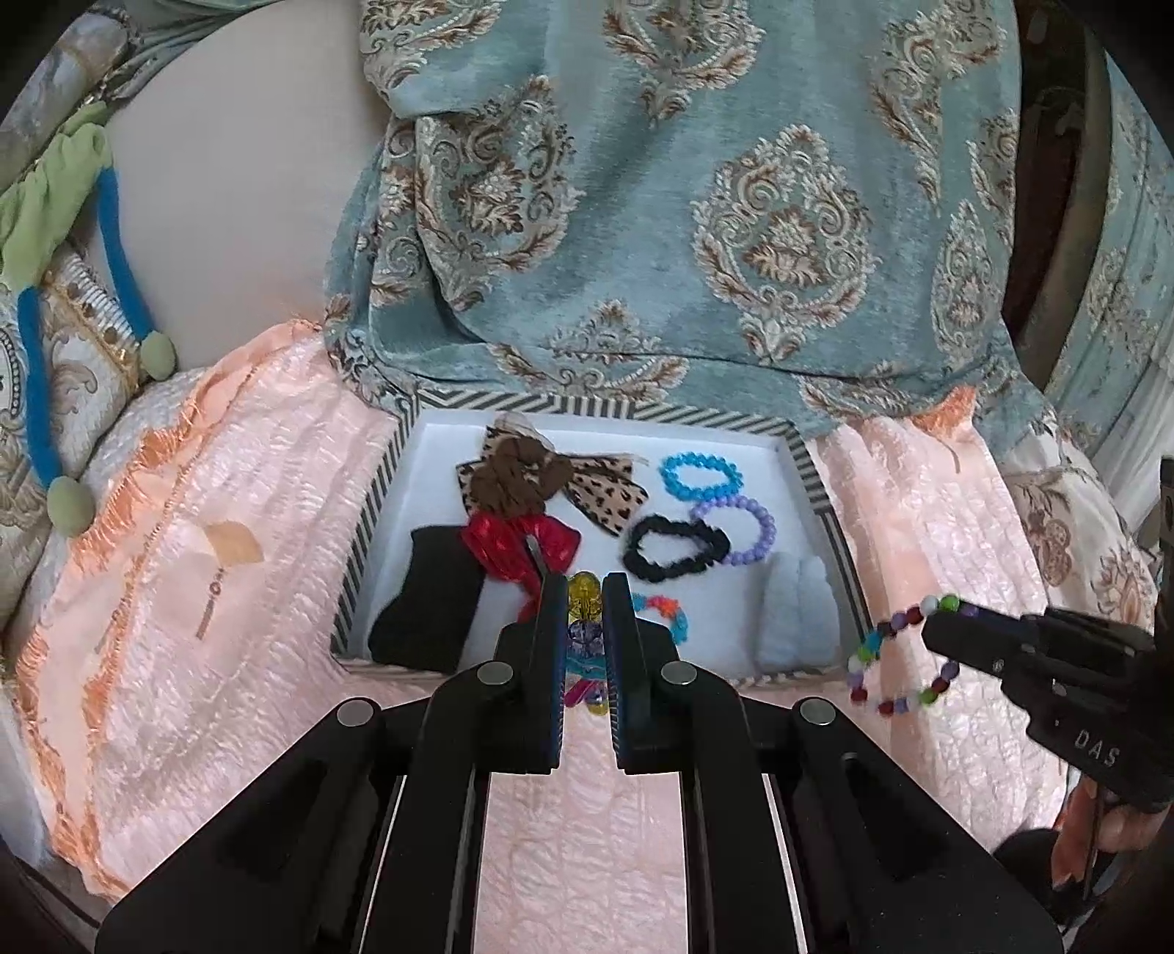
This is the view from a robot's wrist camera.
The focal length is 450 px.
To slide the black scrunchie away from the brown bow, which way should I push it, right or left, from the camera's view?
Right.

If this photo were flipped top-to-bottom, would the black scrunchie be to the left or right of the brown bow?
Right.

